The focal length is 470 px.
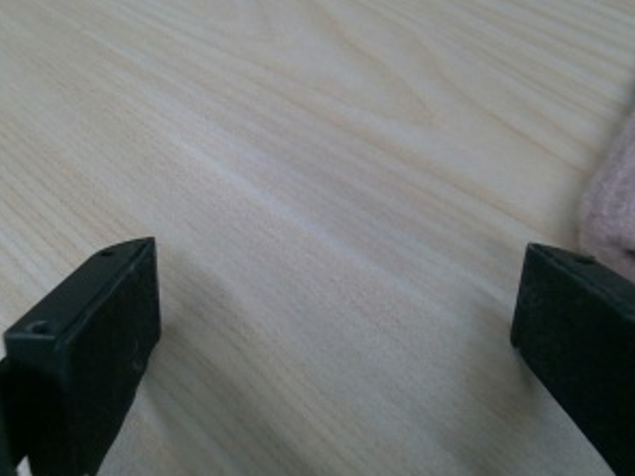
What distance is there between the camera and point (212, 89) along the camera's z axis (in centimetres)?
13.3

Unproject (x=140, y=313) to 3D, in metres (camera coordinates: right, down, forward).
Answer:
(-0.031, 0.013, 0.080)

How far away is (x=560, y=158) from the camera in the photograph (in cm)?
12.9

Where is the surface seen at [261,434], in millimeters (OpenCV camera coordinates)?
(-11, 40, 95)

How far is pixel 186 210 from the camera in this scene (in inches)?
4.56

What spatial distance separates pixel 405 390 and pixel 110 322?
0.062 m

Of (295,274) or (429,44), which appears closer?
(295,274)

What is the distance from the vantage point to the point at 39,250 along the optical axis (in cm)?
10.9

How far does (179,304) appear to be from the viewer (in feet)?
0.345

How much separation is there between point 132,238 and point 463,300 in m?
0.080

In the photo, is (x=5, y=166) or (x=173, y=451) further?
(x=5, y=166)

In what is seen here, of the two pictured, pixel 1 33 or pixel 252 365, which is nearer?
pixel 252 365

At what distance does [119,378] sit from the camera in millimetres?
72

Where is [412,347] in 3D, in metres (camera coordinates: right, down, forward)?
(0.021, 0.024, 0.104)

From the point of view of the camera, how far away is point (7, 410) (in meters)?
0.058

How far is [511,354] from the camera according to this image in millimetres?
105

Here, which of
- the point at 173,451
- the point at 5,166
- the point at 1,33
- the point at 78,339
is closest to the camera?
the point at 78,339

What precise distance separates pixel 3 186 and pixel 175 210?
46 mm

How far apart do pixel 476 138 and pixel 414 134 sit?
0.017 meters

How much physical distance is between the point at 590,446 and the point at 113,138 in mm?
134

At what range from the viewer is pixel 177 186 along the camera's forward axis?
0.389 ft

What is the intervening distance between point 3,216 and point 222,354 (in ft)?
0.219

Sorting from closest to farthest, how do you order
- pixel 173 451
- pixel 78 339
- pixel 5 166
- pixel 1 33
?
1. pixel 78 339
2. pixel 173 451
3. pixel 5 166
4. pixel 1 33
